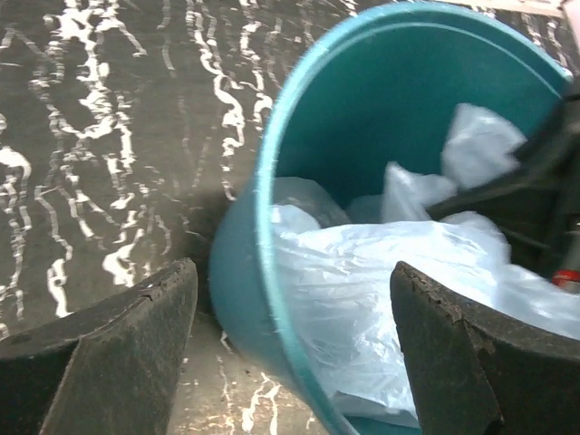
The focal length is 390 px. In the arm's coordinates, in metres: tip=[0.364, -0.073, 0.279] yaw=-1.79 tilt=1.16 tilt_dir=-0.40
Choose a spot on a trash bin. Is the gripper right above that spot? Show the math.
Trash bin: pixel (416, 58)
Going straight down, the gripper lands at: (190, 299)
Gap right in the picture ≈ 0.087 m
Gap up in the picture ≈ 0.131 m
Picture right, in the arm's axes = (cos(yaw), sin(yaw)) = (cos(-1.79), sin(-1.79)) = (-0.217, -0.976)
Picture up, in the arm's axes = (-sin(yaw), cos(yaw)) = (0.976, -0.217)
Move = gap right × picture right + gap up × picture up = 0.087 × (-0.217, -0.976) + 0.131 × (0.976, -0.217) = (0.109, -0.113) m
Target = tip + move = (0.364, -0.073) + (0.109, -0.113) = (0.473, -0.186) m
Length of the move = √(0.109² + (-0.113)²) = 0.157 m
Lined up (within 0.02 m)? 0.157 ≥ 0.02, so no
